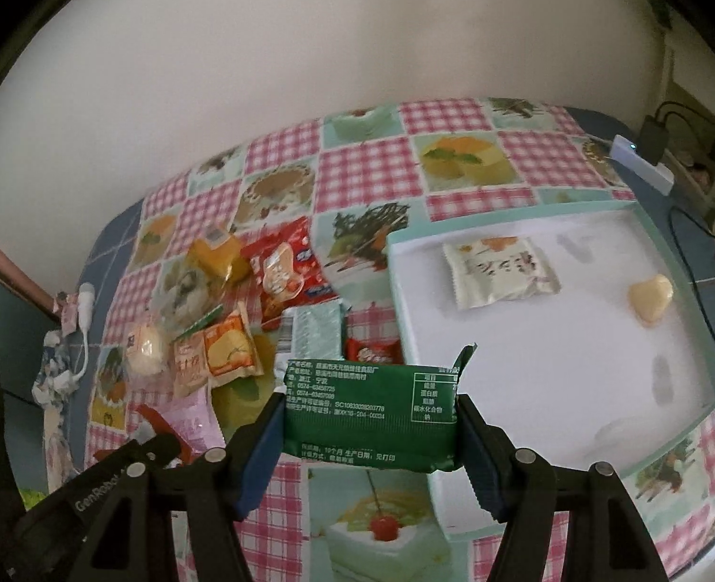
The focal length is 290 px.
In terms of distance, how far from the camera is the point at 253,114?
1.370 feet

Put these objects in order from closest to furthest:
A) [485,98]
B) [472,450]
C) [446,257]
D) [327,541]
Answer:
1. [472,450]
2. [327,541]
3. [446,257]
4. [485,98]

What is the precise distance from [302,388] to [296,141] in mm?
393

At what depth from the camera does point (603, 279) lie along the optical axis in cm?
19.6

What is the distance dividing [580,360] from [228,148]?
60.1cm

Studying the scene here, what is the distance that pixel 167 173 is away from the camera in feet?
1.621

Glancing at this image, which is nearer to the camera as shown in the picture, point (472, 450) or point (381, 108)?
point (472, 450)

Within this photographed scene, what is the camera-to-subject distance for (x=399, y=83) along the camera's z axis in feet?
1.246

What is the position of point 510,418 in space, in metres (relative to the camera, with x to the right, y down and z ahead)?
(0.105, 0.085, 0.166)

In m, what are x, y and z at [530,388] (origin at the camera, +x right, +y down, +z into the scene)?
(0.123, 0.066, 0.173)

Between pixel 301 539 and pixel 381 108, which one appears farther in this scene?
pixel 381 108

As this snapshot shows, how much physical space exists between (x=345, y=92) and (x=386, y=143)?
14.7 centimetres

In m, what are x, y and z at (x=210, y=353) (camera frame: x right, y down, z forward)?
(-0.123, 0.050, 0.217)

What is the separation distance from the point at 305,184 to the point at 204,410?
0.280 metres

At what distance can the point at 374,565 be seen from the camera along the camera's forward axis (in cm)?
13.1

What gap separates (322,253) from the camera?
28.3 cm

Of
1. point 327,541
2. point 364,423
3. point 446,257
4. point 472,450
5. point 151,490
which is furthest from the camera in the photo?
point 446,257

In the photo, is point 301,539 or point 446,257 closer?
point 301,539

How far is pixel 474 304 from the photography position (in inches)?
7.98

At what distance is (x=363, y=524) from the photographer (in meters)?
0.153

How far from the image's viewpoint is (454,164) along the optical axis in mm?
310

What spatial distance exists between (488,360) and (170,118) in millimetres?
622

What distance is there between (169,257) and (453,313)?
38.0 cm
